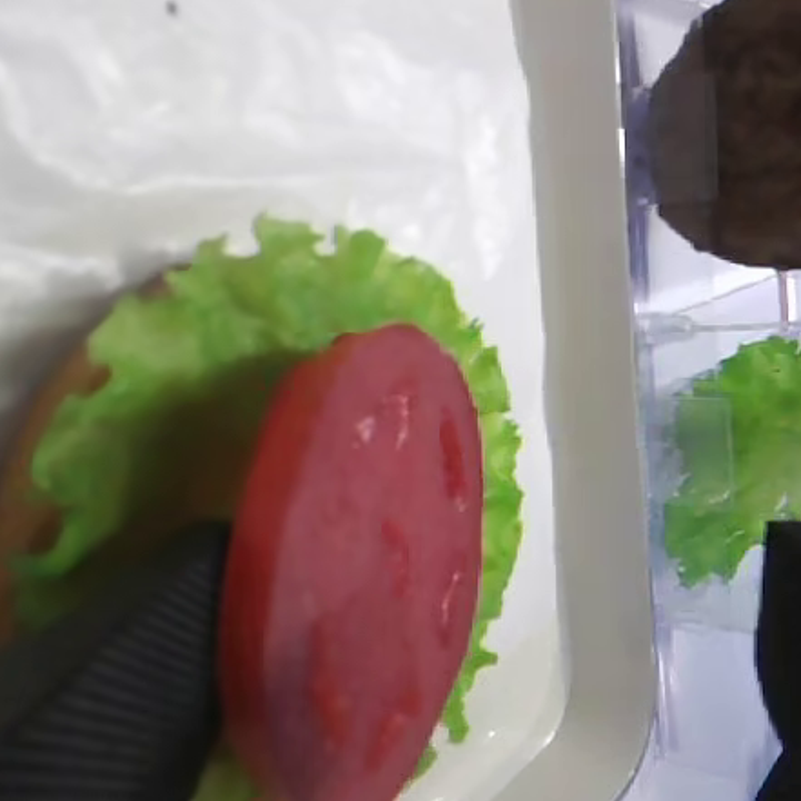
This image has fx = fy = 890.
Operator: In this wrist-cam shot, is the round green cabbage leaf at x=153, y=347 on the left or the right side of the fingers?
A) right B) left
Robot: B
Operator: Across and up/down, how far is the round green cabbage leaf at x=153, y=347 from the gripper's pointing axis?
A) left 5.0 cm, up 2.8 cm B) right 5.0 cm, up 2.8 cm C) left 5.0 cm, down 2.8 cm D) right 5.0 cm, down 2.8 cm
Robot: A
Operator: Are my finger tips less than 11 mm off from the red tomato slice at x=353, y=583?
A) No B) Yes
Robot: A
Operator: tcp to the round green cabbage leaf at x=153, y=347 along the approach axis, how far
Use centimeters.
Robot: 1.8 cm.
